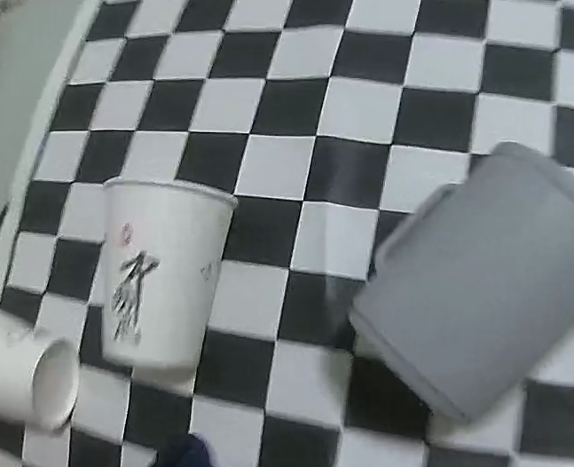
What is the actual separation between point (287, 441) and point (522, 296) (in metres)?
0.153

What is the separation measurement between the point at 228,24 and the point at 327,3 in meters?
0.072

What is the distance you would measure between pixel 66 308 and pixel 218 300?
0.389 feet

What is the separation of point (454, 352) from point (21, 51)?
0.464m

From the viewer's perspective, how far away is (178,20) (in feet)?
1.280

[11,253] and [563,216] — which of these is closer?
[563,216]

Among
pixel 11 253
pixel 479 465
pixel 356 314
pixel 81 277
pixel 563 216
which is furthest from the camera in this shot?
pixel 11 253

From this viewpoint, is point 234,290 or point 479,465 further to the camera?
point 234,290

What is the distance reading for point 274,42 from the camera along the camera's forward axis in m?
0.354

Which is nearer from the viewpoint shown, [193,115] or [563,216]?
[563,216]

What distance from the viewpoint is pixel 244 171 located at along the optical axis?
0.332 meters

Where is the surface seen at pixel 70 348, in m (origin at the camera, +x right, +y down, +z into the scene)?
(-0.141, 0.068, 0.326)

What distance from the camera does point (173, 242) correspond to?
0.264 meters

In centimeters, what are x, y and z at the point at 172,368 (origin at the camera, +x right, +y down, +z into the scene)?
(-7.0, 7.7, 31.3)

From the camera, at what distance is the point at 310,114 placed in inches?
12.96

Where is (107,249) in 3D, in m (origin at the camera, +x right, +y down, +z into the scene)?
(-0.094, 0.007, 0.274)

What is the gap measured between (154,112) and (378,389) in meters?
0.236

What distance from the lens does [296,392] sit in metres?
0.286

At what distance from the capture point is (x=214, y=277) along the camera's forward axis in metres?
0.293

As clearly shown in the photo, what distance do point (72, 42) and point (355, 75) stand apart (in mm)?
257

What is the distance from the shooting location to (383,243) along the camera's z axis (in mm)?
280

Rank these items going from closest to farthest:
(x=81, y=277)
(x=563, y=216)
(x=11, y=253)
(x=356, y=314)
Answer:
1. (x=563, y=216)
2. (x=356, y=314)
3. (x=81, y=277)
4. (x=11, y=253)

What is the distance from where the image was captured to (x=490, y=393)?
7.97 inches
